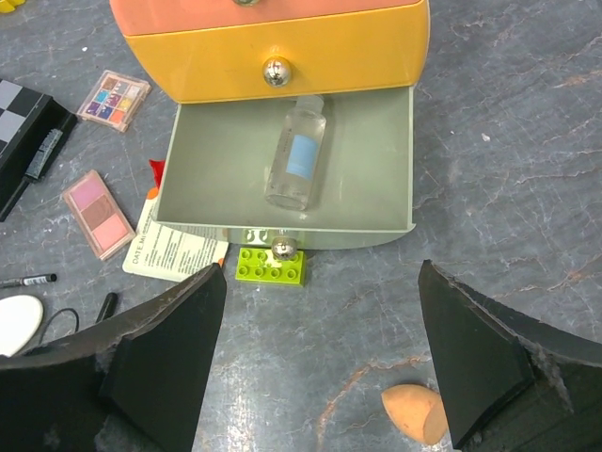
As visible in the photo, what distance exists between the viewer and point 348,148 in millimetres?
399

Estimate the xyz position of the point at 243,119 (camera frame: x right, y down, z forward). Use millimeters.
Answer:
(-58, -109, 420)

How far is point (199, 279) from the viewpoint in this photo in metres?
0.13

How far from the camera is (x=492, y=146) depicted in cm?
40.0

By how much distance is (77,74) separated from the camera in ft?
1.83

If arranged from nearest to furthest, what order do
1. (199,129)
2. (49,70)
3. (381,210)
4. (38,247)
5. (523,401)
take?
(523,401)
(381,210)
(199,129)
(38,247)
(49,70)

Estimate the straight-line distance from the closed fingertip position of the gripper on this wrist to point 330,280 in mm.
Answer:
246

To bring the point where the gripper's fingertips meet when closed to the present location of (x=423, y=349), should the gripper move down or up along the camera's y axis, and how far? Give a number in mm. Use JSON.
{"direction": "down", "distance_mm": 92}

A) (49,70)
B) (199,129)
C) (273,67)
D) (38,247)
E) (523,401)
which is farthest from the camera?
(49,70)

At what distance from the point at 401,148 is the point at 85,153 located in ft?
1.28

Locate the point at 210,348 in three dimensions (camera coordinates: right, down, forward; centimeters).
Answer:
(-2.9, 3.9, 13.2)

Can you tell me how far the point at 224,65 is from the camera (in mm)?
324

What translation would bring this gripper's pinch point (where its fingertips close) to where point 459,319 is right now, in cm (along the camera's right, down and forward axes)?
(3.4, 0.7, -4.6)

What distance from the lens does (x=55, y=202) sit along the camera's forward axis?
0.50 metres

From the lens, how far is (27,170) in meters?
0.50

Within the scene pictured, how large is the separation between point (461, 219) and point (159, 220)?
27.6 centimetres

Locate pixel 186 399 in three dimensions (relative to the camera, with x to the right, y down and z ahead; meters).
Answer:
(-0.031, 0.047, 0.111)

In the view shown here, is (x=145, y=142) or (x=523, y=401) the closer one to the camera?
(x=523, y=401)

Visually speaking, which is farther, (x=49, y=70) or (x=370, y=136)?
(x=49, y=70)

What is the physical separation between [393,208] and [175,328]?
0.866 ft

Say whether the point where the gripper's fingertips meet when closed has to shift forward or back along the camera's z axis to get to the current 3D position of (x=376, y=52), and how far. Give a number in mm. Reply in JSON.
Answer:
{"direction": "forward", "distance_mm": 150}

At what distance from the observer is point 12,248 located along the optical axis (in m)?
0.49

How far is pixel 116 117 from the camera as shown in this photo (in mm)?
511

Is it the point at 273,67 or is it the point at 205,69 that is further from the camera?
the point at 205,69

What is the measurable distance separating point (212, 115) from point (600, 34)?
41.9cm

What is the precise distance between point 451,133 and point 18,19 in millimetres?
644

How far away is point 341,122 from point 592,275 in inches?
10.63
